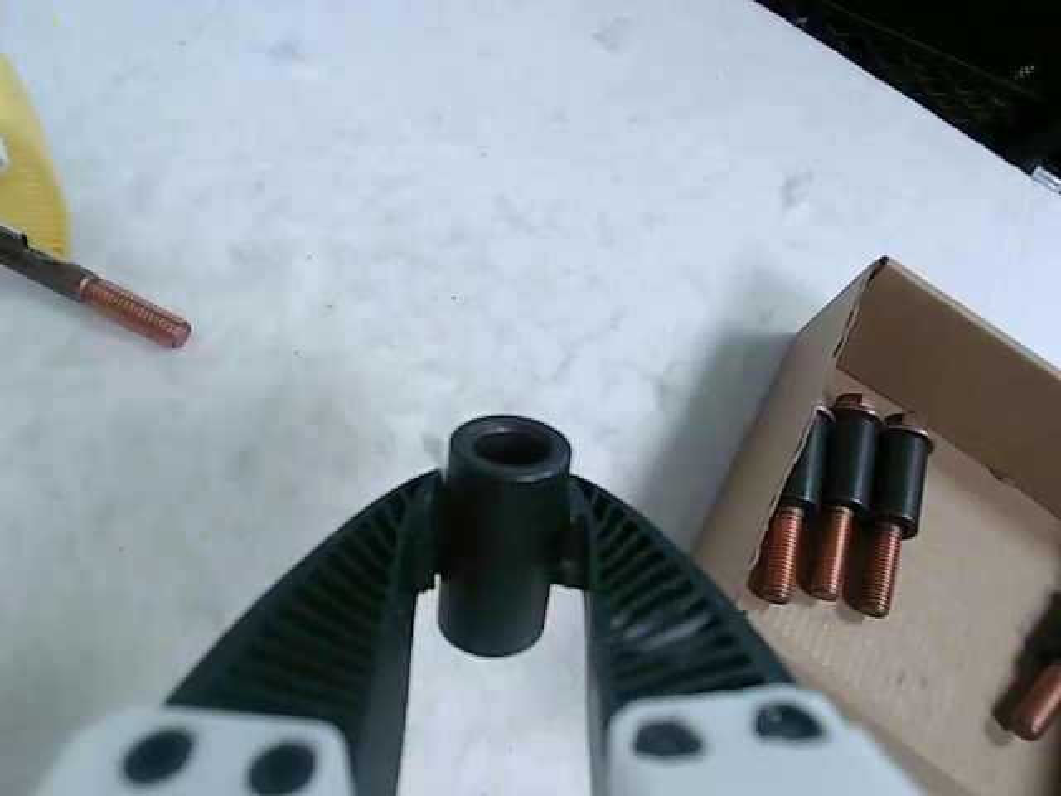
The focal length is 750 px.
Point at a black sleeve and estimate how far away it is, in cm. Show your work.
Location: (504, 533)
Endpoints: (504, 415), (504, 655)
Size in the image = 655 - 415 = 240 px
True size ≈ 4.2 cm
Distance from the camera = focal length × true size / size in the image = 750 × 4.2 / 240 = 13.1 cm
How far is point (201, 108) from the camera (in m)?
0.262
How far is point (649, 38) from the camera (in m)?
0.361
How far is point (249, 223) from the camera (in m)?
0.244
